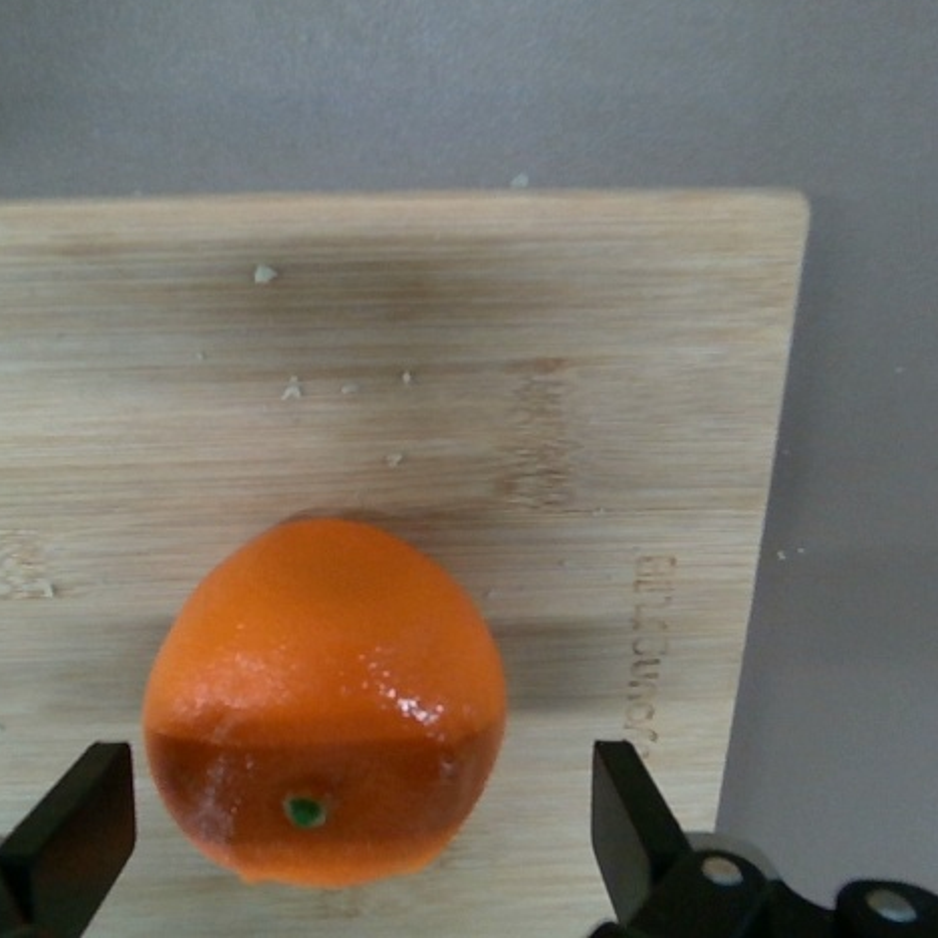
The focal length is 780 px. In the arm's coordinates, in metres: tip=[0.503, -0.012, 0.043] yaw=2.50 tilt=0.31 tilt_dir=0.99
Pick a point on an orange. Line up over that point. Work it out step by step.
Orange: pixel (324, 699)
Where the gripper would land: (365, 758)
Error right in the picture ≈ -0.006 m
Error up in the picture ≈ 0.030 m
Picture right, in the arm's axes = (cos(yaw), sin(yaw)) = (cos(2.50), sin(2.50)) = (-0.801, 0.598)
Picture up, in the arm's axes = (-sin(yaw), cos(yaw)) = (-0.598, -0.801)
Move = error right * picture right + error up * picture up = -0.006 * (-0.801, 0.598) + 0.030 * (-0.598, -0.801) = (-0.013, -0.028) m
New position = tip + move = (0.503, -0.012) + (-0.013, -0.028) = (0.490, -0.040) m
Distance to move = sqrt((-0.013)^2 + (-0.028)^2) = 0.031 m
Lined up before moving (within 0.02 m)? 0.031 >= 0.02, so no
